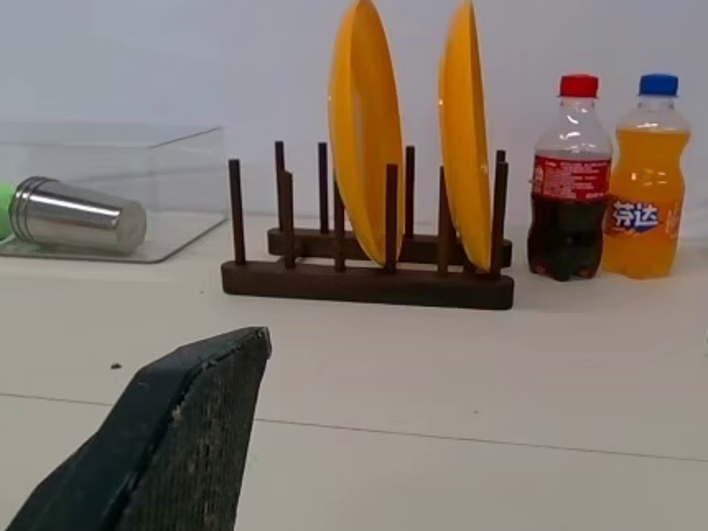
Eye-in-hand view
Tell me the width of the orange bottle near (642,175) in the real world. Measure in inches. roughly 2.2 inches
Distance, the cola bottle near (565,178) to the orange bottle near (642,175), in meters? roughly 0.063 meters
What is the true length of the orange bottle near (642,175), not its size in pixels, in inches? roughly 6.1 inches
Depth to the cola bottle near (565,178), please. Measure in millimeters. roughly 477 millimeters
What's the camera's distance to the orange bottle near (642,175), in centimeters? roughly 48.9 centimeters
